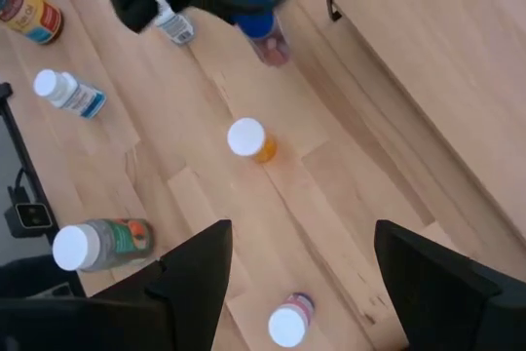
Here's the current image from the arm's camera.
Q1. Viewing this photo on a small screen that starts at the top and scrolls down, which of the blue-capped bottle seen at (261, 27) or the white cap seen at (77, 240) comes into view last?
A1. the white cap

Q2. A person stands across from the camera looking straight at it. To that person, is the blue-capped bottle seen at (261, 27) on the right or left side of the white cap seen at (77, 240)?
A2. left

